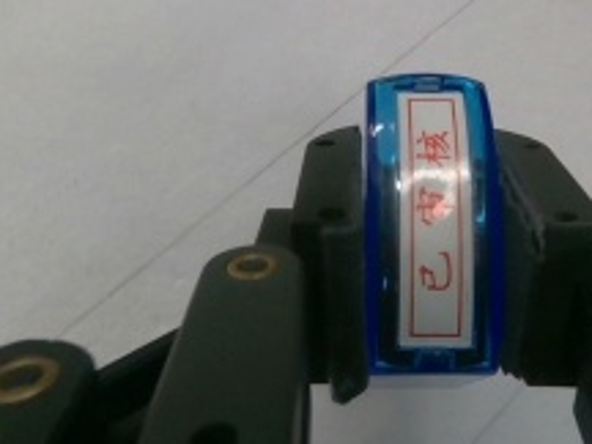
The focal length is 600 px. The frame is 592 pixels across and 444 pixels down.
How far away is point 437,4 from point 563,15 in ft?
0.138

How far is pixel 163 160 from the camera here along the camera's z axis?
0.173 meters

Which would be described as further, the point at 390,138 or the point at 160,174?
the point at 160,174

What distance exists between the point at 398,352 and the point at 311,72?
0.351ft

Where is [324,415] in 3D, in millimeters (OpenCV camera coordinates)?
(7, 48, 146)

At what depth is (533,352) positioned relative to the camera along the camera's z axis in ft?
0.288

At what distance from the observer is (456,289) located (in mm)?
96

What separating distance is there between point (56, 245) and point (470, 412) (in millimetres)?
116

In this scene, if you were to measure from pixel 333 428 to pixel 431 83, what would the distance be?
0.086 m

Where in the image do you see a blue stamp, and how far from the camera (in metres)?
[431, 228], 0.097 metres

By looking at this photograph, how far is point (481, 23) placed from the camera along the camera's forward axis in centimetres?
18.6

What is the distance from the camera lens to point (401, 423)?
14.4 cm

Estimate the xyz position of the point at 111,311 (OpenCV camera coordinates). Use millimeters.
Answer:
(-46, 23, 158)

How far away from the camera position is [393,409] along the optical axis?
14.5 cm

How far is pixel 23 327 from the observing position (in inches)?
6.22

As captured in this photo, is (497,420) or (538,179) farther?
(497,420)

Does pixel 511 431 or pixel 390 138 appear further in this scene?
pixel 511 431

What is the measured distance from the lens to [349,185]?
9.6cm
